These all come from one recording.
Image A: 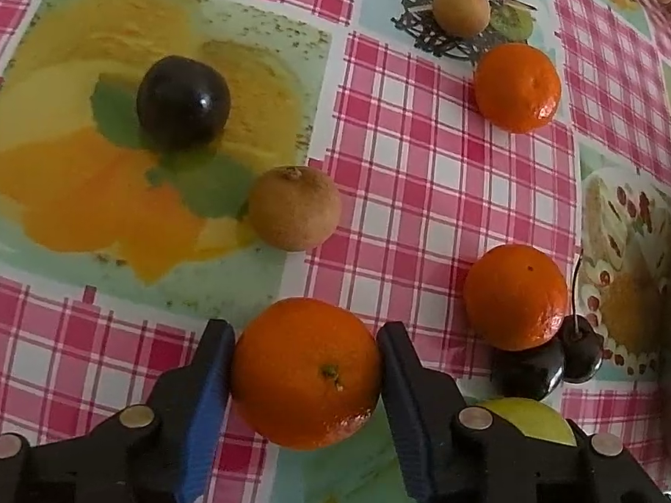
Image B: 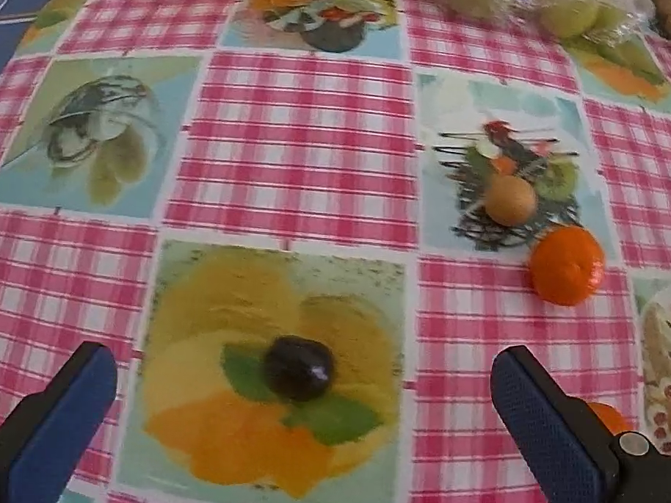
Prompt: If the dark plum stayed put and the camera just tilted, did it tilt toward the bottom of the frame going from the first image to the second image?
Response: No.

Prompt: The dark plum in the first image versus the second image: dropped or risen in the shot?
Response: Risen.

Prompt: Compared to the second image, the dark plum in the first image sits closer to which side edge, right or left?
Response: Left.

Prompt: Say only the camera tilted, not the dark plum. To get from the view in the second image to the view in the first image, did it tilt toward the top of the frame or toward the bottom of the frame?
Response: Toward the bottom of the frame.

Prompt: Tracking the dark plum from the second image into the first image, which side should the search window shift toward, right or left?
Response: Left.

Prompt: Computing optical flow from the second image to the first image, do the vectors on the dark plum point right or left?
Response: Left.

